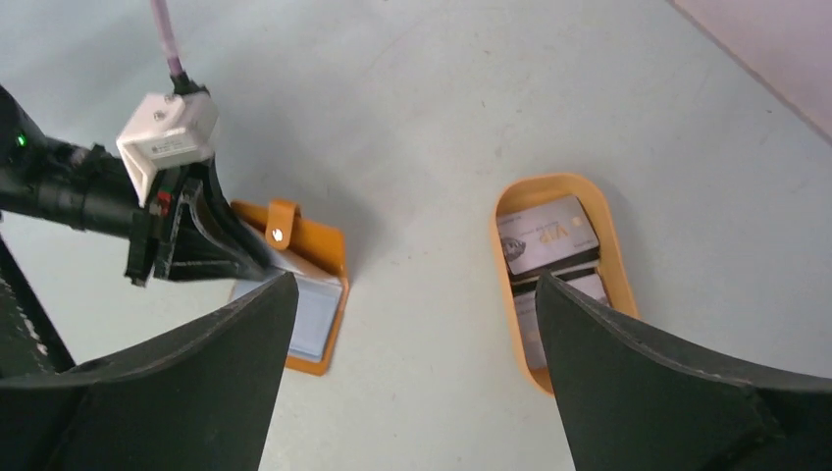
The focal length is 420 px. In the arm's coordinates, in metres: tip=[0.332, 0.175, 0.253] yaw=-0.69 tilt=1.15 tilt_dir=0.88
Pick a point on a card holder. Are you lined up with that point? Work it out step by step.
Card holder: at (536, 190)
Where the gripper would land if lowered vertically: (417, 322)
Error right in the image ≈ 0.111 m
Error up in the image ≈ 0.120 m
Image right, in the arm's axes = (cos(yaw), sin(yaw)) = (cos(-0.69), sin(-0.69)) = (0.771, -0.637)
Image up, in the arm's axes = (-sin(yaw), cos(yaw)) = (0.637, 0.771)
Move = error right × image right + error up × image up = 0.111 × (0.771, -0.637) + 0.120 × (0.637, 0.771) = (0.162, 0.022) m
Goal = tip + move = (0.332, 0.175) + (0.162, 0.022) = (0.494, 0.197) m
Distance to move = √(0.162² + 0.022²) = 0.163 m
Lined up (within 0.02 m)? 0.163 ≥ 0.02, so no
